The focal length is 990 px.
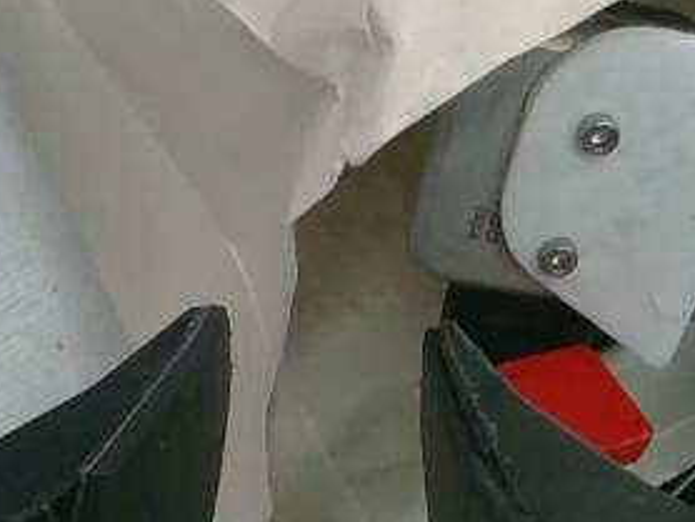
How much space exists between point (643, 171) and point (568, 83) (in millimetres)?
17

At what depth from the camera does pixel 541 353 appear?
0.152 m

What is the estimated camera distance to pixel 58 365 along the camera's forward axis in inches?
13.22

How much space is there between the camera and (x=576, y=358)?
0.489ft

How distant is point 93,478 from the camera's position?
0.084 meters

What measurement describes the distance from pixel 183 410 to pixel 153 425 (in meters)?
0.017

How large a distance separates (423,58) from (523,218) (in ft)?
0.099

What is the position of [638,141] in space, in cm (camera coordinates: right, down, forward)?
(3.9, -1.6, 12.9)

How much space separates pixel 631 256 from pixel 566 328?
0.018 metres

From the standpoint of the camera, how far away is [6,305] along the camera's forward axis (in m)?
0.334

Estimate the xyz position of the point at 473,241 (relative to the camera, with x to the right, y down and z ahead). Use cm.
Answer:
(1.8, -0.3, 14.0)

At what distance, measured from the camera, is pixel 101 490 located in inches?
3.25

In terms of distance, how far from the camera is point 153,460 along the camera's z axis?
0.100m

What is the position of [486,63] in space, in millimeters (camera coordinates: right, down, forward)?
(16, -23, 116)

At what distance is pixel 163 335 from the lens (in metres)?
0.132

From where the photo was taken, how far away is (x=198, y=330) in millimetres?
133
